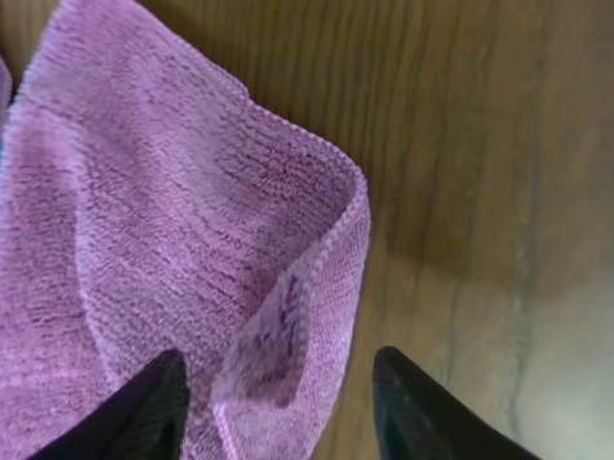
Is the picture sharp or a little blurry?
A little blurry.

Depth-wise, which is further back, the surface at [68, 387] or the surface at [595, 59]? Answer in a sentence.
I think the surface at [68, 387].

Need depth of the soft orchid-purple microfibre cloth near [151, 219] from the camera. A rough figure will do. Tell me briefly.
Maybe 15 cm.

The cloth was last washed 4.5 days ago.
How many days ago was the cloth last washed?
The cloth was last washed 4.5 days ago.

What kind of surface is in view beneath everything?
It is a brown surface with a wood grain.

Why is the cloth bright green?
It isn't green; it's pinkish-purple.

